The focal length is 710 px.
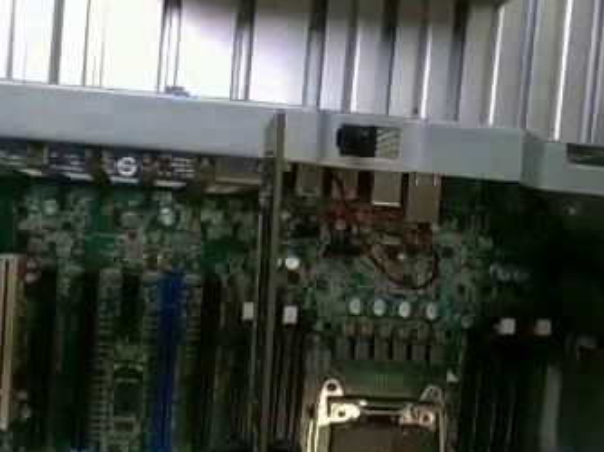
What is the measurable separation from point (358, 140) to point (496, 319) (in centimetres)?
20.7

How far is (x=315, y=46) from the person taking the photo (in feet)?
1.288

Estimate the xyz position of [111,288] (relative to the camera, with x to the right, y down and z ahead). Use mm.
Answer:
(-97, 32, 353)

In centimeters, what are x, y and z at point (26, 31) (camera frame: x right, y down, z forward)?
(-14.1, -10.0, 35.5)

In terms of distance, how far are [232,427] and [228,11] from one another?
219 mm

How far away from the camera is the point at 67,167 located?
10.75 inches

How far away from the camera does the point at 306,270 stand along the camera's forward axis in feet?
1.230

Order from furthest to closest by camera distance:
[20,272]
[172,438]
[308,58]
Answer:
[308,58] > [172,438] > [20,272]

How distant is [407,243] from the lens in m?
0.387

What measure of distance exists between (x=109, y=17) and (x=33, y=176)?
0.307 ft

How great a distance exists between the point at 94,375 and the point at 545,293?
0.245 m

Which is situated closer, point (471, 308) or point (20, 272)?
point (20, 272)

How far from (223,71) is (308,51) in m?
0.047

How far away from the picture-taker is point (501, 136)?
0.766 ft

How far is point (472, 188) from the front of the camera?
0.395 m

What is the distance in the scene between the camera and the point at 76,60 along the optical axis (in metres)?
0.361

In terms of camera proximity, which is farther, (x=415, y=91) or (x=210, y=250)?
(x=415, y=91)

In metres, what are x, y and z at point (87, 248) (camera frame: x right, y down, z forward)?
(-0.108, 0.011, 0.349)

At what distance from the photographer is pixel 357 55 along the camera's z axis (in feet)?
1.306

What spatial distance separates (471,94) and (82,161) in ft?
0.788

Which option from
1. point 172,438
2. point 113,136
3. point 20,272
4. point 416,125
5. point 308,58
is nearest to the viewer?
point 113,136

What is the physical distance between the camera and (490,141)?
0.233 m
